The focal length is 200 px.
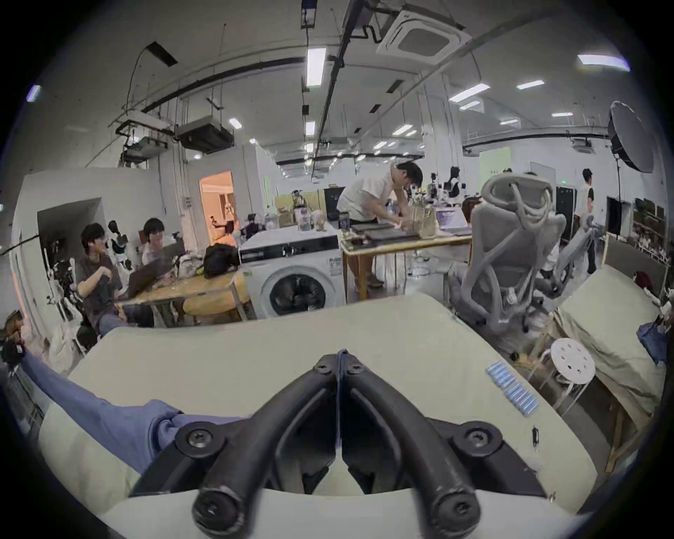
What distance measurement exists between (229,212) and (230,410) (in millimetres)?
6178

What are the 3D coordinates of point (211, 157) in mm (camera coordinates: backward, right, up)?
(-4502, -3679, 3311)

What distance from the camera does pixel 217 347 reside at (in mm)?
678

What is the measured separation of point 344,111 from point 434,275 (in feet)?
25.261

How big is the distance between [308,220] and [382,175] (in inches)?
34.42

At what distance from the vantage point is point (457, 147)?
462.4 cm

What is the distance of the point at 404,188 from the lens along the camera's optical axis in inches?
64.15

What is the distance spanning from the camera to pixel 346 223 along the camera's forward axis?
150.9 centimetres

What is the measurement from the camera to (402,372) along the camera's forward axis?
1.664 feet

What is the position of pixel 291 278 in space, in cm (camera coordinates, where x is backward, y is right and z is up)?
(-116.0, -27.0, -5.4)

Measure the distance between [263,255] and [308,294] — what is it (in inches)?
14.56

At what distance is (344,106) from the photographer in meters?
6.201

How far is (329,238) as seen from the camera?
43.43 inches

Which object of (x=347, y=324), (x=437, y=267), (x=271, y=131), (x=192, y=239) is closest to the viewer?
(x=347, y=324)

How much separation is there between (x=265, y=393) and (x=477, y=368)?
62.5cm

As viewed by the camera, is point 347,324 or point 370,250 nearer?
point 347,324

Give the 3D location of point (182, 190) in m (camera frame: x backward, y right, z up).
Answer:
(-4.361, -4.463, 2.291)

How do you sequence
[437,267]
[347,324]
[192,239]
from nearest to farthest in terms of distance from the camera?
1. [347,324]
2. [437,267]
3. [192,239]

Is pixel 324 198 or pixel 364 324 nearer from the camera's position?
pixel 364 324

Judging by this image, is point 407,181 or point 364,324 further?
point 407,181

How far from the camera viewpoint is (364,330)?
72.2 centimetres

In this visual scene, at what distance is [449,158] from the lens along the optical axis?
4778 millimetres

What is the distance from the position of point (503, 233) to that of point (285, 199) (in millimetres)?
6699
